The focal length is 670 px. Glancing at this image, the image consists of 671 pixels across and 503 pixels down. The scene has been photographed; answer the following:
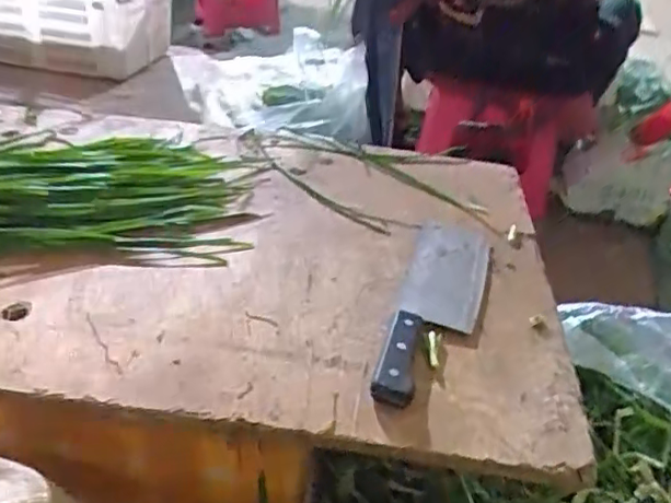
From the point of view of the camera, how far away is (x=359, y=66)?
6.106ft

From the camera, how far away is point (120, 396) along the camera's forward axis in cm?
47.5

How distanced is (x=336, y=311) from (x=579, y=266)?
1.271 meters

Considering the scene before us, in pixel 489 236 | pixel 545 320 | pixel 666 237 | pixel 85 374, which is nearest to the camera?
pixel 85 374

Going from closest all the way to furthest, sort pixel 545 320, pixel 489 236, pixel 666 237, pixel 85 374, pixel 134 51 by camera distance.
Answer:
1. pixel 85 374
2. pixel 545 320
3. pixel 489 236
4. pixel 666 237
5. pixel 134 51

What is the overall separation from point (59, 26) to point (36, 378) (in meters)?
1.587

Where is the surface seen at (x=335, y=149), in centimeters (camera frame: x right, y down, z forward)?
(0.0, -13.4, 87.5)

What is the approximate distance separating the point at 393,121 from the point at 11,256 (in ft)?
4.790

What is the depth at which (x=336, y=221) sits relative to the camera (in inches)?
27.89

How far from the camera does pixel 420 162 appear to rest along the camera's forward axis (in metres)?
0.884

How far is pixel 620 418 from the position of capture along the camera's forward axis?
2.494 ft

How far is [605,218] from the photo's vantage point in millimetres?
1600

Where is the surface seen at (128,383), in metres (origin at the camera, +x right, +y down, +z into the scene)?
(-0.151, 0.096, 0.489)

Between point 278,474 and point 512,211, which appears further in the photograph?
point 512,211

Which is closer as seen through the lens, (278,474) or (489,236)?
(278,474)

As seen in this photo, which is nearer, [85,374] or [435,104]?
[85,374]

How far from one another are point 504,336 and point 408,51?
3.884 ft

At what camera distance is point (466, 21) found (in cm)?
150.7

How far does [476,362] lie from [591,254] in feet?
4.068

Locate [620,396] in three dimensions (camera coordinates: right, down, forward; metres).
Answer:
(0.331, 0.169, 0.779)

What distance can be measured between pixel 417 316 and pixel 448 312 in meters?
0.032

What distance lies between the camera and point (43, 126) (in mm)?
845

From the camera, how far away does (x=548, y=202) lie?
5.504ft
